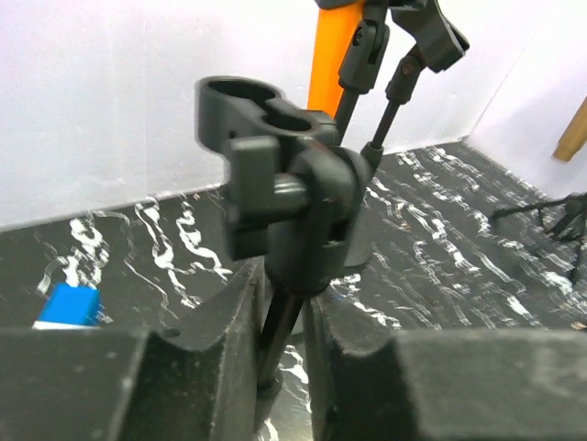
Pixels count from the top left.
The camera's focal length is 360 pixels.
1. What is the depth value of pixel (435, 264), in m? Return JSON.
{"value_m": 0.497}
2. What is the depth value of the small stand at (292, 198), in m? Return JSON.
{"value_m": 0.081}
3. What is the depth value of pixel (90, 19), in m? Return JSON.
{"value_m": 0.302}
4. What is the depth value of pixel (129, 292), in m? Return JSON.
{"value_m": 0.352}
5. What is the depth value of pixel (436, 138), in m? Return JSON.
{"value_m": 0.807}
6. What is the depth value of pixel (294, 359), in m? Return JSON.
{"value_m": 0.342}
